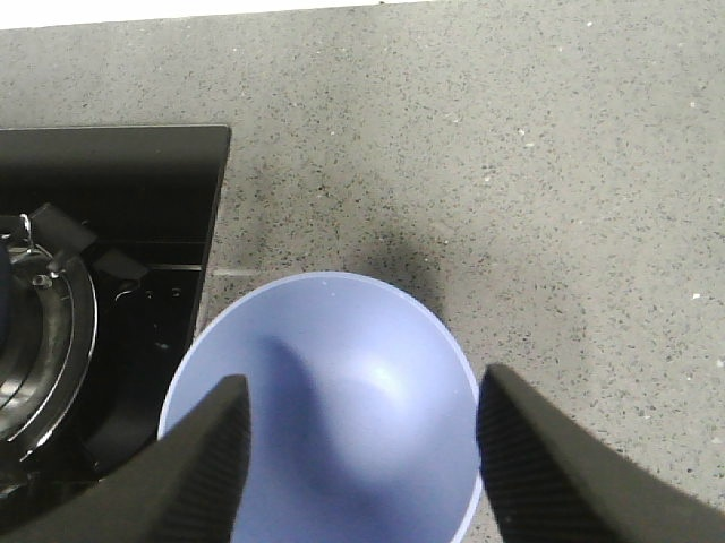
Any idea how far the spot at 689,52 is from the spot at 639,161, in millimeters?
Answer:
90 mm
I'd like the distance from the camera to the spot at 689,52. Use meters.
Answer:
0.370 m
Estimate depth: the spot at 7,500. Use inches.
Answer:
12.9 in
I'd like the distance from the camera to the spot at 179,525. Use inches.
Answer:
2.9 in
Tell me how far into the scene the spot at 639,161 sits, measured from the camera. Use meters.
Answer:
0.348 m
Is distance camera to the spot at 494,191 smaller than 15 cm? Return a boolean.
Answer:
false
